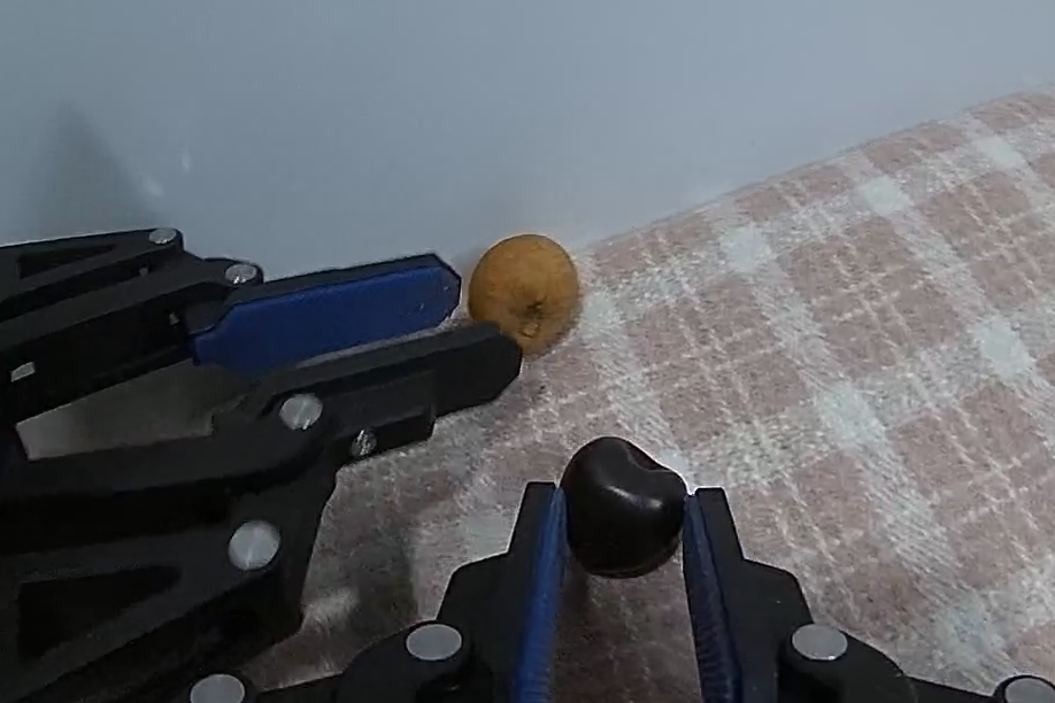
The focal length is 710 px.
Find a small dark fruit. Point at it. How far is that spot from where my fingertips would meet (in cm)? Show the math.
Where the fingertips would meet: pixel (621, 526), depth ≈ 12.9 cm
Small dark fruit: pixel (624, 523), depth ≈ 11.9 cm
Ahead = object depth - fingertip depth = 11.9 - 12.9 = -1.0 cm
Right of the fingertips ≈ 0.0 cm
Down from the fingertips ≈ -0.3 cm
Total distance = sqrt(ahead^2 + right^2 + down^2) = sqrt((-1.0)^2 + 0.0^2 + (-0.3)^2) = 1.0 cm
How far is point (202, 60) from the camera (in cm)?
12.0
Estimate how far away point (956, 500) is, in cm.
11.8
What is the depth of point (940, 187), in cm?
16.2
